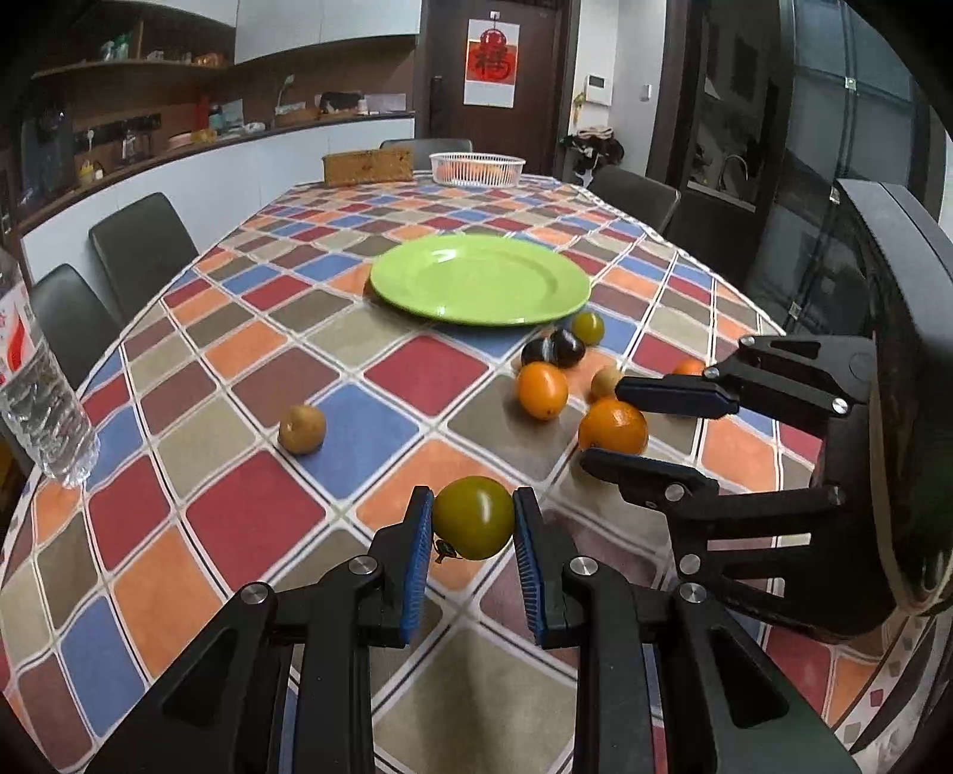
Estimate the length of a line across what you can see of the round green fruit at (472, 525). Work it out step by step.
Actual span ≈ 2.8 cm
Endpoints: (471, 475), (474, 561)
Span in the image = √((474 - 471)² + (561 - 475)²) = 86 px
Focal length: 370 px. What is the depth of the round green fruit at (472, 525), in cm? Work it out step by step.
Depth = focal length · actual span / span in the image = 370 · 2.8 / 86 = 12.0 cm
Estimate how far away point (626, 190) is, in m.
0.752
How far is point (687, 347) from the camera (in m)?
0.311
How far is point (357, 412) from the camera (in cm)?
22.3
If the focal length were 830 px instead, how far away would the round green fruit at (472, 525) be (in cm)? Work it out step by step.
Depth = focal length · actual span / span in the image = 830 · 2.8 / 86 = 27.0 cm
